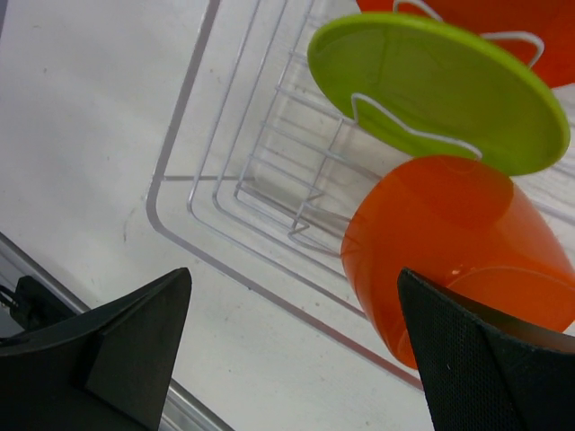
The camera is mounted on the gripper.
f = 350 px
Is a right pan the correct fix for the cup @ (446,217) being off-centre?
yes
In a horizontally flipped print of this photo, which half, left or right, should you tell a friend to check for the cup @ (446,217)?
left
